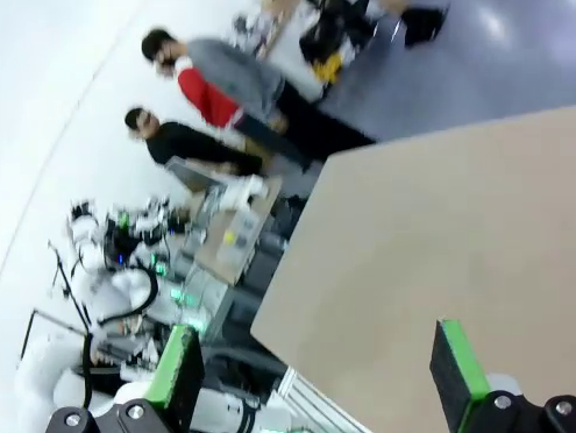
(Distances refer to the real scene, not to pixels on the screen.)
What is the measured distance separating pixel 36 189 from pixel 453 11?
3982mm

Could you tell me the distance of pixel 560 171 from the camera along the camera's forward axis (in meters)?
0.537

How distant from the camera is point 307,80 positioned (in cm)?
412.1

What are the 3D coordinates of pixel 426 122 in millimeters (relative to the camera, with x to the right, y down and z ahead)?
(885, -603, 2561)

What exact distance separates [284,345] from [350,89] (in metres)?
3.368

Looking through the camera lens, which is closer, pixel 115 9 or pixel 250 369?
pixel 250 369

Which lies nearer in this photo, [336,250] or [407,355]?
[407,355]

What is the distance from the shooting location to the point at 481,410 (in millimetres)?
89

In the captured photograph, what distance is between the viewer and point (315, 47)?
12.929ft

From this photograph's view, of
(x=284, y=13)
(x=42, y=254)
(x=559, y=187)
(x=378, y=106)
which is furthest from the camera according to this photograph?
(x=284, y=13)

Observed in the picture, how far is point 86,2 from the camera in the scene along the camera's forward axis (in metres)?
3.520

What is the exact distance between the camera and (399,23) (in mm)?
3606

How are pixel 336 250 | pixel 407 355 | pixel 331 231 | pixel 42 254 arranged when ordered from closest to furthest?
pixel 407 355 < pixel 336 250 < pixel 331 231 < pixel 42 254

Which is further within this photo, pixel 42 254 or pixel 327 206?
pixel 42 254

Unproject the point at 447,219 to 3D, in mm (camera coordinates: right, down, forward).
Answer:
(287, 5, 723)

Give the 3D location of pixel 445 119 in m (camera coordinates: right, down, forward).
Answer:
(0.951, -0.593, 2.395)

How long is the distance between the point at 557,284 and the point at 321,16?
12.756ft

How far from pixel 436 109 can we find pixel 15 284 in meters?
3.983

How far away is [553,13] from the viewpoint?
6.072ft

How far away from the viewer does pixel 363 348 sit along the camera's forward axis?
0.757m

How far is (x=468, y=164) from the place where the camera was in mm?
735

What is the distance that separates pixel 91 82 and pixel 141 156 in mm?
908

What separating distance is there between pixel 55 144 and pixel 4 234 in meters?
1.009
